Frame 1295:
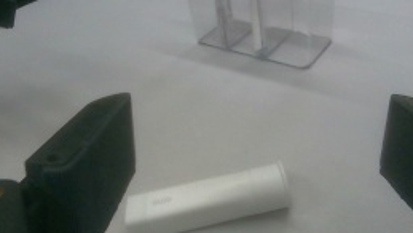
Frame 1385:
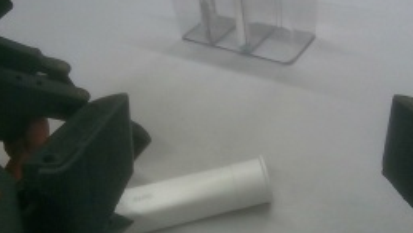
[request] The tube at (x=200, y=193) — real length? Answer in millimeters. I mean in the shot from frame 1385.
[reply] approx. 79 millimetres
